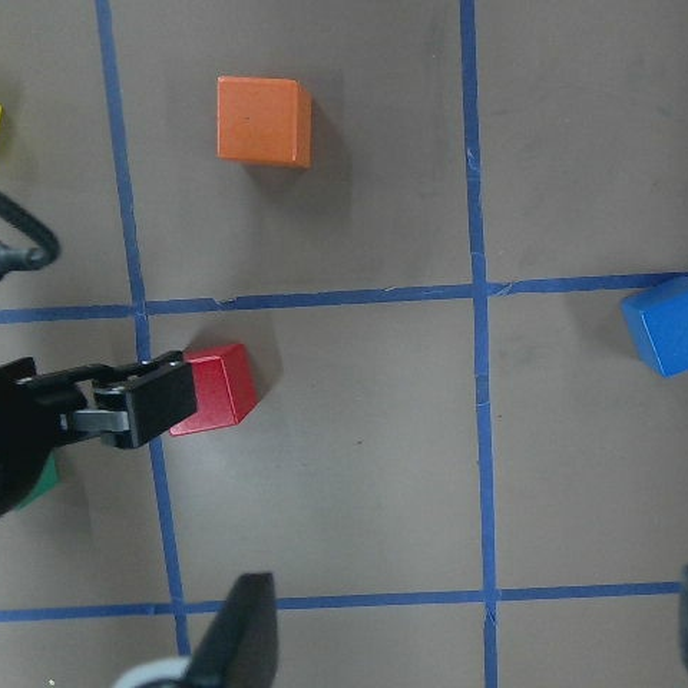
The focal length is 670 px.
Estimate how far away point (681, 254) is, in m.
0.465
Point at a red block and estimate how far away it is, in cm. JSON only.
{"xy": [225, 390], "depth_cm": 43.7}
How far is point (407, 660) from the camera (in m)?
0.528
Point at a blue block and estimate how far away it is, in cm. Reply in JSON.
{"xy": [677, 326], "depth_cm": 42.3}
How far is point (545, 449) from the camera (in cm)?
49.4
